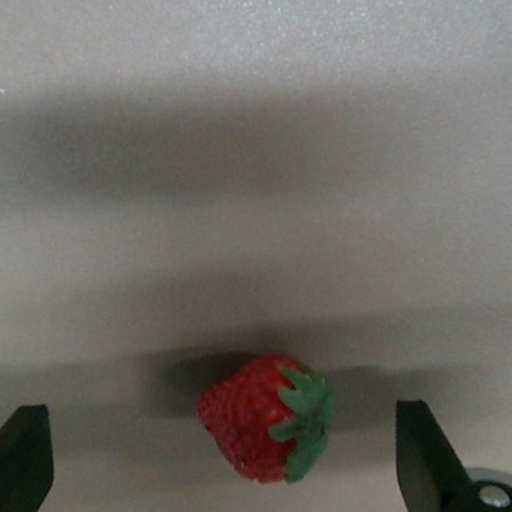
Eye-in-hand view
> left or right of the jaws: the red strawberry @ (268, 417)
Right.
